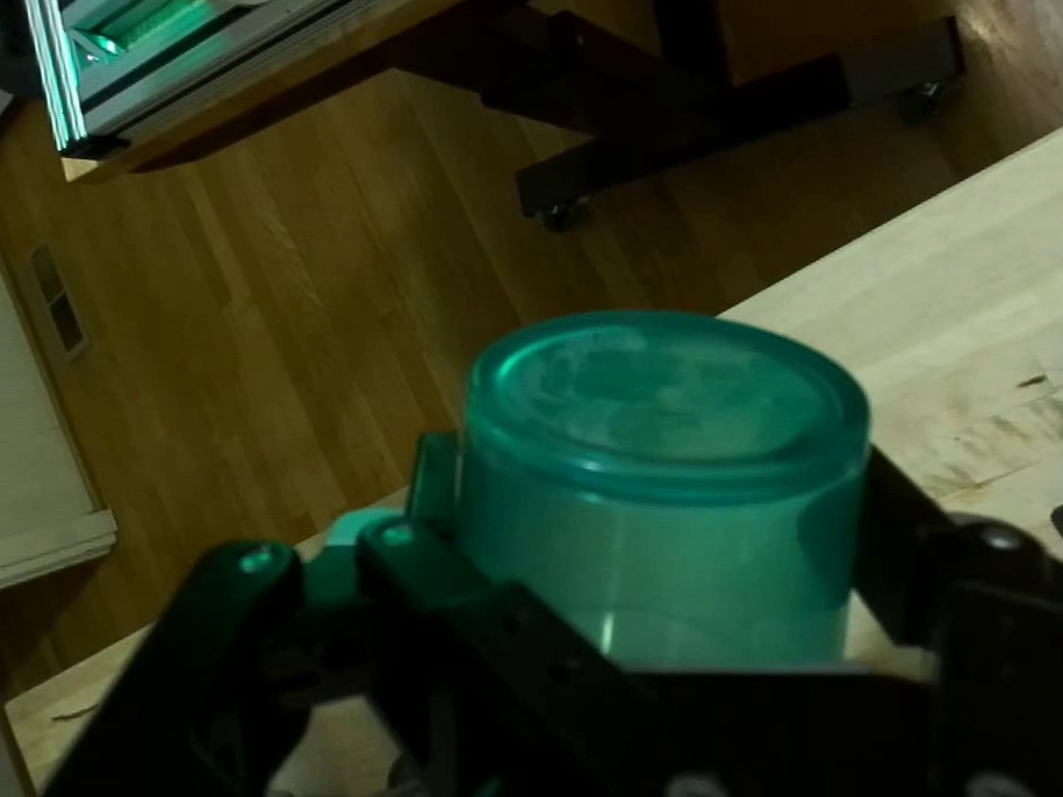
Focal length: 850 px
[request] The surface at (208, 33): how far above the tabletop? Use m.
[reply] 0.000 m
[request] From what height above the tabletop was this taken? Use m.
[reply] 0.406 m
